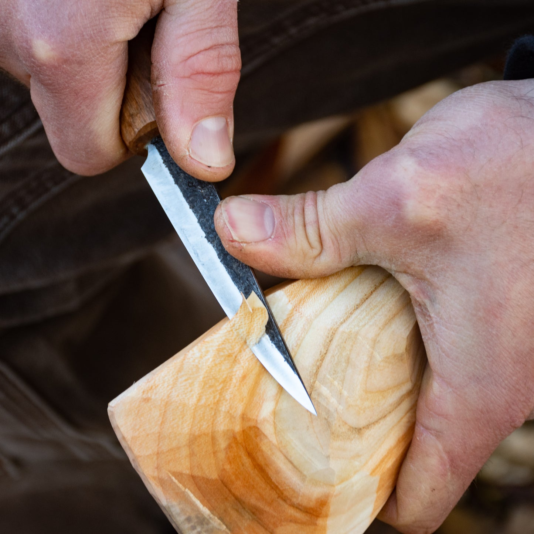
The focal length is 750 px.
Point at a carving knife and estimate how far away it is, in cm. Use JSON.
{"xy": [198, 217], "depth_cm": 22.9}
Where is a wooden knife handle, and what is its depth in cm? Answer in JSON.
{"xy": [139, 93], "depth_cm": 23.5}
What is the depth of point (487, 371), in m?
0.220
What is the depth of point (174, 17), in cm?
22.6
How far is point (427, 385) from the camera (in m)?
0.228
